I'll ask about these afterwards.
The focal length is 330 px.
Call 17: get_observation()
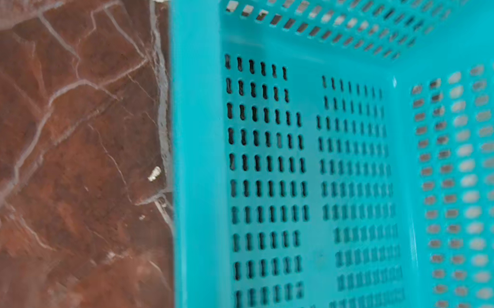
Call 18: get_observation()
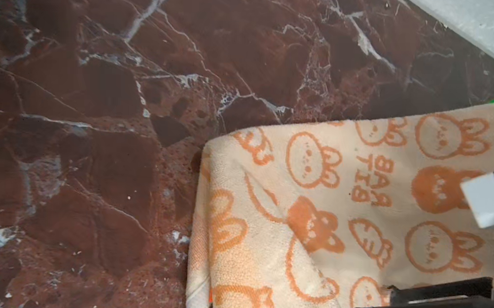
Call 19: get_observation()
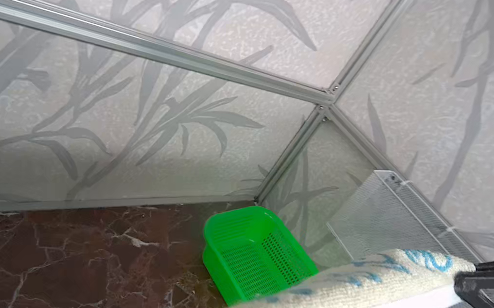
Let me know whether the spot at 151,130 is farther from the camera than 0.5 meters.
yes
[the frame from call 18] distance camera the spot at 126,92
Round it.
0.24 meters
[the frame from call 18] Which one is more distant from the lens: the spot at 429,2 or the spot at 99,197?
the spot at 429,2
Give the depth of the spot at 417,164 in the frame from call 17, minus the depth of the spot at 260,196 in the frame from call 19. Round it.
-0.85 meters
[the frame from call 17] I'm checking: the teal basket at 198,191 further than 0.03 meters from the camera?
yes
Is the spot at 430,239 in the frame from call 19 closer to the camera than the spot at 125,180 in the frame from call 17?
no
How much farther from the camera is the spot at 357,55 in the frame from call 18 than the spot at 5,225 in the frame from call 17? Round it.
0.25 meters
